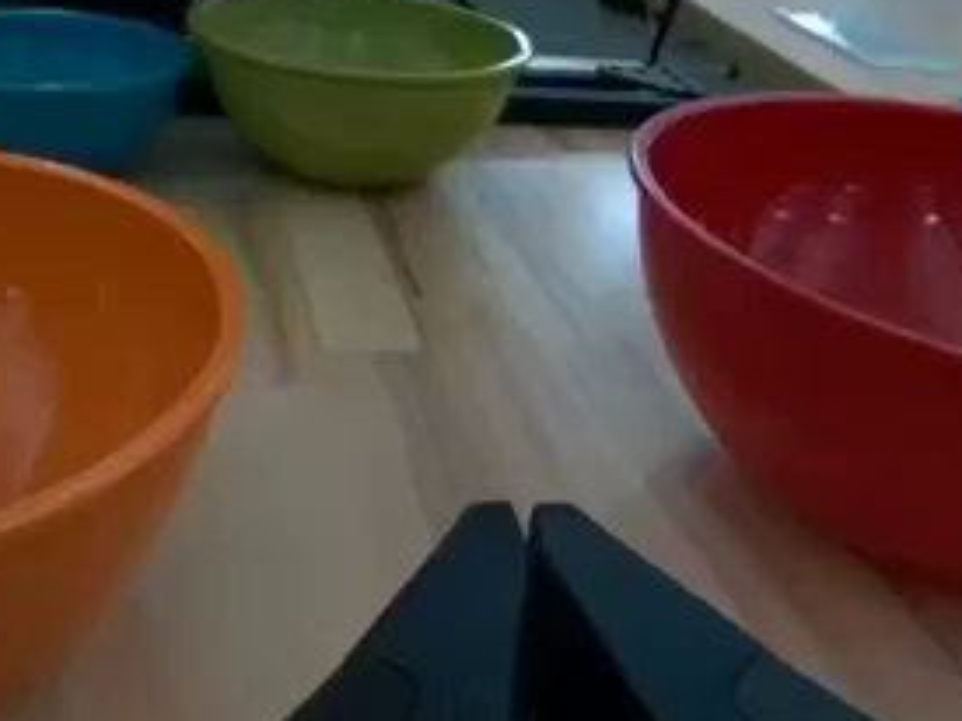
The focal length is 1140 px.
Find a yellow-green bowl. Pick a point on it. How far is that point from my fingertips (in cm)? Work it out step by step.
Where the fingertips would meet: pixel (519, 552), depth ≈ 10.9 cm
Yellow-green bowl: pixel (379, 89), depth ≈ 56.4 cm
Ahead = object depth - fingertip depth = 56.4 - 10.9 = 45.5 cm
Right of the fingertips ≈ -2.5 cm
Down from the fingertips ≈ -15.2 cm
Total distance = √(ahead² + right² + down²) = √(45.5² + (-2.5)² + (-15.2)²) = 48.0 cm
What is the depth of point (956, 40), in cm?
101.2
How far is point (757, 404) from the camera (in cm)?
32.6
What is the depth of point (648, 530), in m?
0.389
